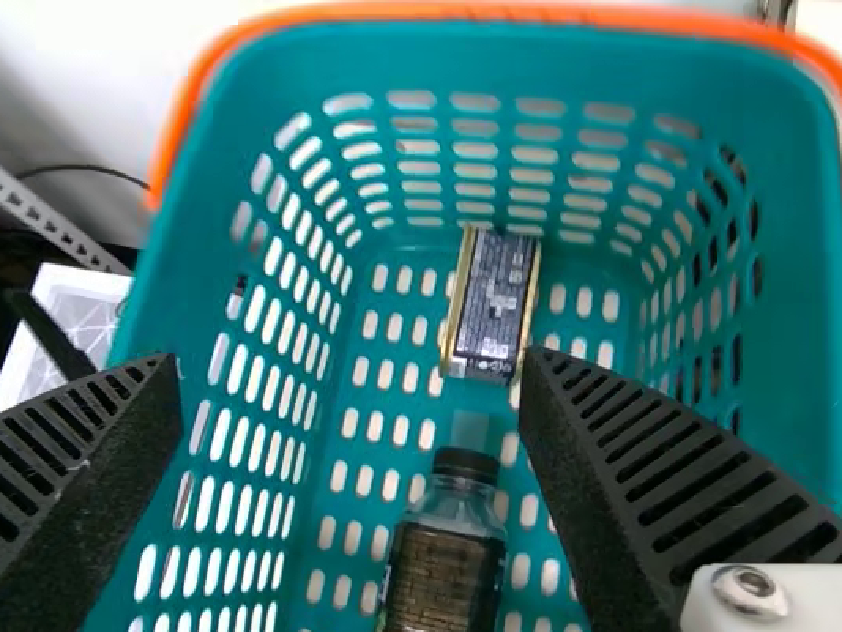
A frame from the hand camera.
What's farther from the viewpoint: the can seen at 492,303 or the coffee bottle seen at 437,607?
the can

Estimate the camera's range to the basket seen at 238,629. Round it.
35 centimeters

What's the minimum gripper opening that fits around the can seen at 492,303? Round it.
5 centimeters

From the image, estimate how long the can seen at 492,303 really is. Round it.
10 centimeters

